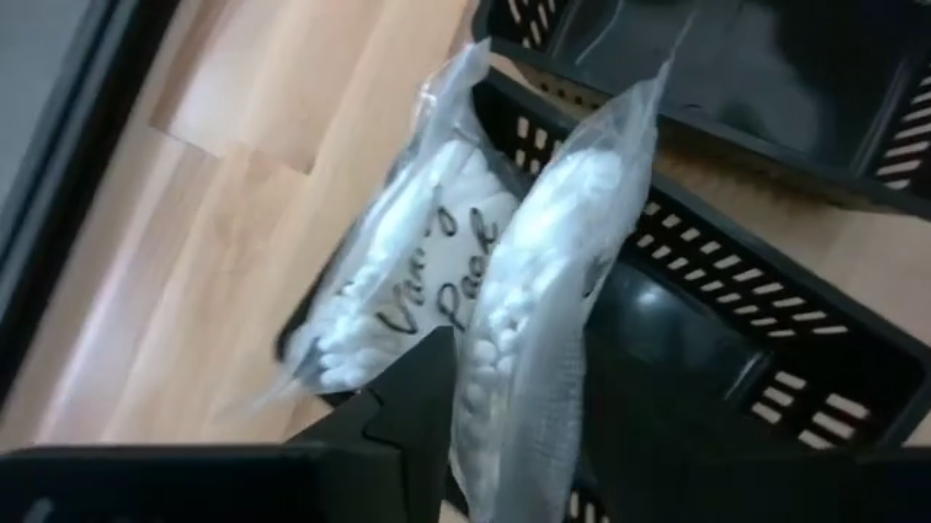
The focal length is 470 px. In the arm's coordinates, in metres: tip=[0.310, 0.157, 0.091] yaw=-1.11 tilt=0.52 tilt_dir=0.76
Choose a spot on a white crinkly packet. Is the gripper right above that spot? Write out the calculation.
White crinkly packet: at (527, 342)
Going straight down, the gripper lands at: (512, 348)
Gap right in the image ≈ 0.004 m
Gap up in the image ≈ 0.002 m
Image right, in the arm's axes = (cos(yaw), sin(yaw)) = (cos(-1.11), sin(-1.11)) = (0.445, -0.896)
Image up, in the arm's axes = (-sin(yaw), cos(yaw)) = (0.896, 0.445)
Move = gap right × image right + gap up × image up = 0.004 × (0.445, -0.896) + 0.002 × (0.896, 0.445) = (0.004, -0.003) m
New position = tip + move = (0.310, 0.157) + (0.004, -0.003) = (0.314, 0.154) m
Length of the move = √(0.004² + (-0.003)²) = 0.005 m
Lined up (within 0.02 m)? 0.005 < 0.02, so yes
